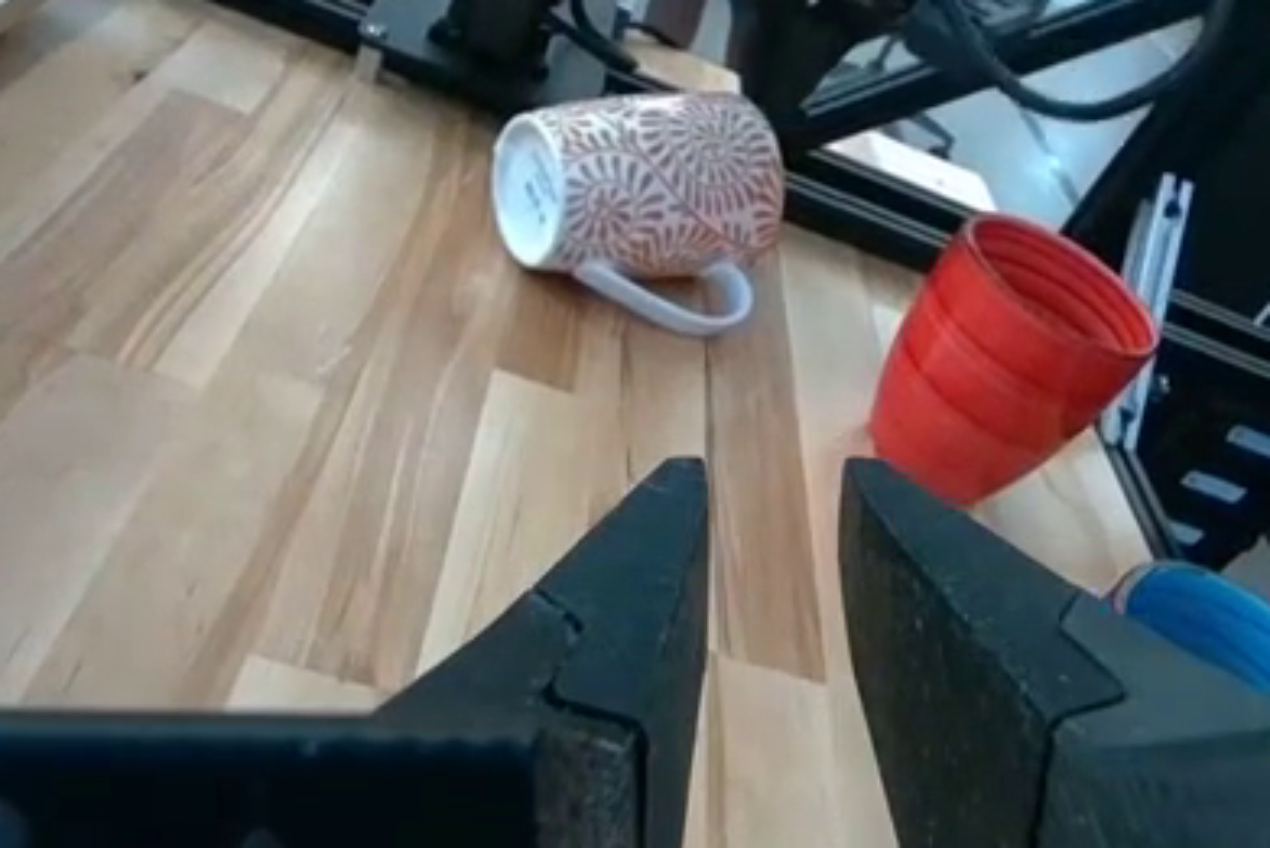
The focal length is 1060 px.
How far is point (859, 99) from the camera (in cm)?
55.5
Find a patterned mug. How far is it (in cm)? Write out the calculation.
Location: (635, 173)
Edge pixels: (498, 216), (781, 216)
Size in the image = 781 - 498 = 283 px
Physical size: about 12.6 cm
Depth = focal length * physical size / size in the image = 1060 * 12.6 / 283 = 47.2 cm
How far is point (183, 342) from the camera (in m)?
0.348
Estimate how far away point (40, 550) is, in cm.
27.4
